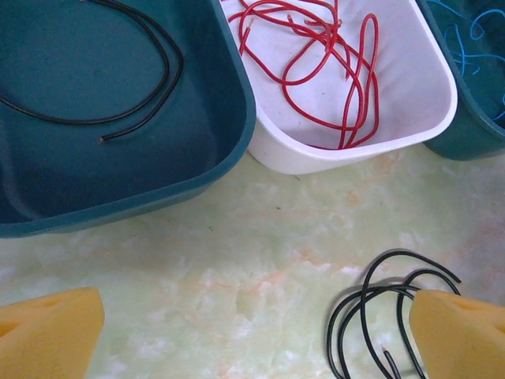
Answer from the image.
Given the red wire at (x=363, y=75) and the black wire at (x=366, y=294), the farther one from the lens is the red wire.
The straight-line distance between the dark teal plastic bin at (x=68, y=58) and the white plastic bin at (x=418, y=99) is 27 cm.
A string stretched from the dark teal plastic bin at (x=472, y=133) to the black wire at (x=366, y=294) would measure 15 cm.
